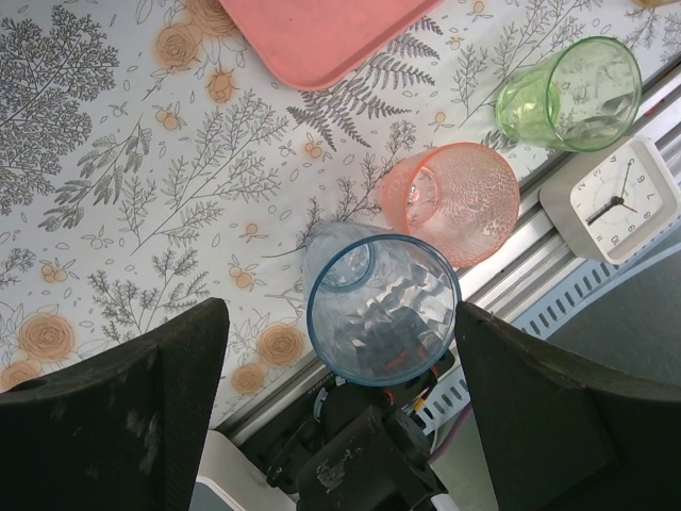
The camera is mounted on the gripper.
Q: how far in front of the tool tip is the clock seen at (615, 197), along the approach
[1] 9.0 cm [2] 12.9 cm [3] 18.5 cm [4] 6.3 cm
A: 3
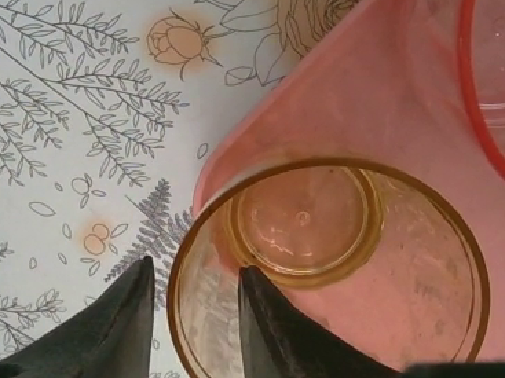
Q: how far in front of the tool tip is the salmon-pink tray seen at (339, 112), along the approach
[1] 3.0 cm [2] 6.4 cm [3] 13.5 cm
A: 2
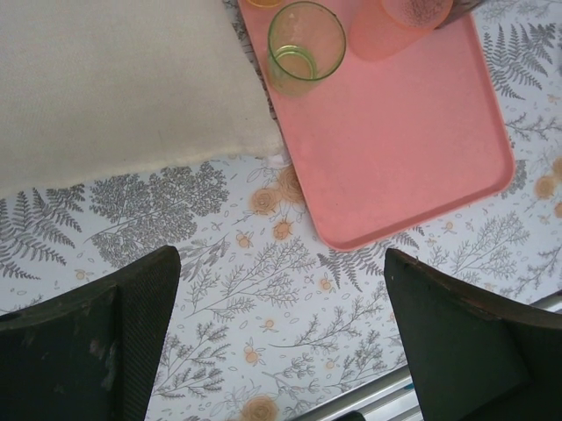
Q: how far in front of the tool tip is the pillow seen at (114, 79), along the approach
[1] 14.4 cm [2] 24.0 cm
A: 1
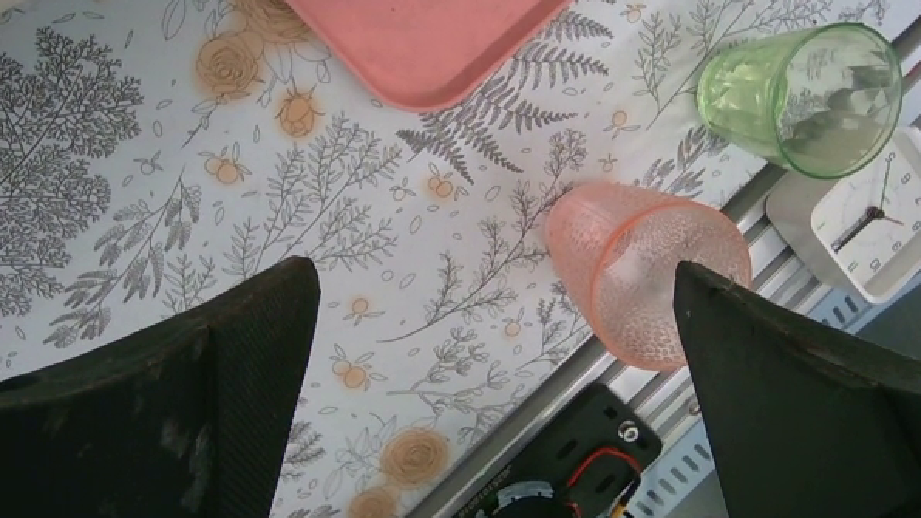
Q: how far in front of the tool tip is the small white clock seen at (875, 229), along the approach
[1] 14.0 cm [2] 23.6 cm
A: 1
